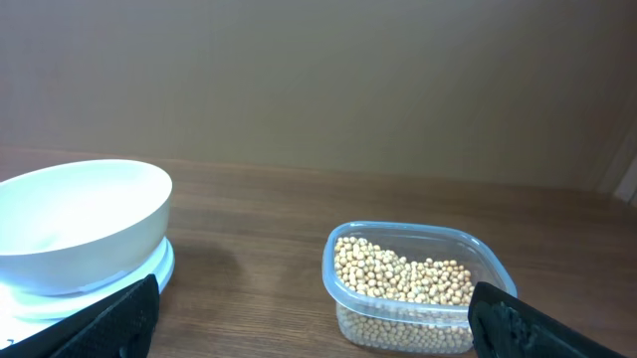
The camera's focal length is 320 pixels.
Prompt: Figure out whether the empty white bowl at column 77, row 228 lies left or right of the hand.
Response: left

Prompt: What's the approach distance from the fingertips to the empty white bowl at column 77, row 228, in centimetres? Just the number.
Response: 22.4

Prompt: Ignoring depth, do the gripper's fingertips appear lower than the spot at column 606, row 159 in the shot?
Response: yes

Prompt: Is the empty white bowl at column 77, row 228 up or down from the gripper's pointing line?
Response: down

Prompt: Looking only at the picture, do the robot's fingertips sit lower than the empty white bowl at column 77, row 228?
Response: yes

